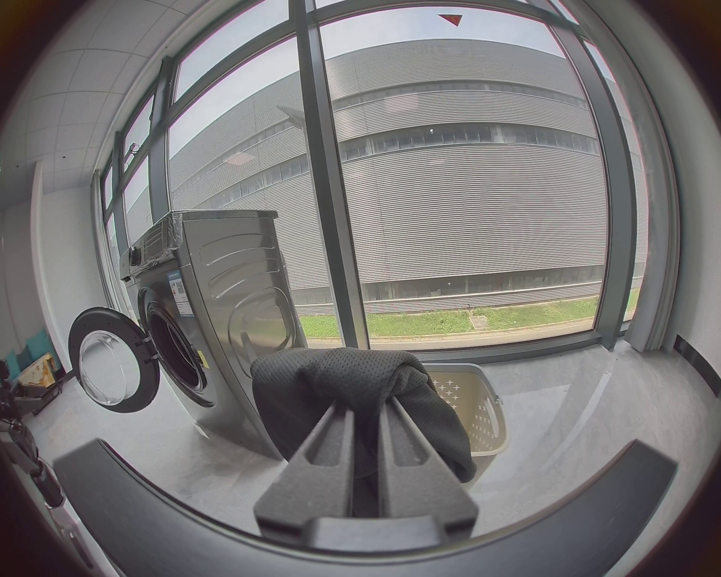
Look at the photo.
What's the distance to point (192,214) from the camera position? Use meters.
0.348
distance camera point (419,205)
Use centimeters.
75.0
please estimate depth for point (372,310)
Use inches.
38.5
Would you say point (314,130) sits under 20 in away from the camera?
No
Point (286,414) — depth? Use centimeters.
8.2
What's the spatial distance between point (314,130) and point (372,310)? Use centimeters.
85.2
